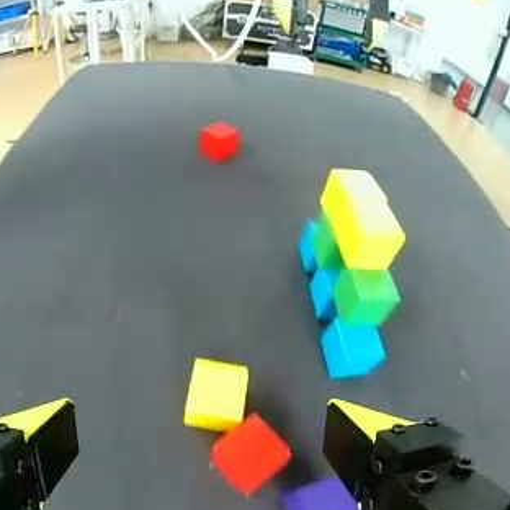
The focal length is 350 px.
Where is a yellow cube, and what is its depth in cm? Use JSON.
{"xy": [214, 406], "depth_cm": 17.1}
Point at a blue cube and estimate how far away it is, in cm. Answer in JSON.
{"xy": [324, 280], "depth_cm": 23.3}
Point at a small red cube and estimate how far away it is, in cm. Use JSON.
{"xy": [252, 451], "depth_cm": 15.7}
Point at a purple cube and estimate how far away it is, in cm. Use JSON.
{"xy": [321, 509], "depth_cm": 14.0}
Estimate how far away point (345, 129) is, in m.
0.44
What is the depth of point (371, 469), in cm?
6.9
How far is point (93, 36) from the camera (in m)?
2.12
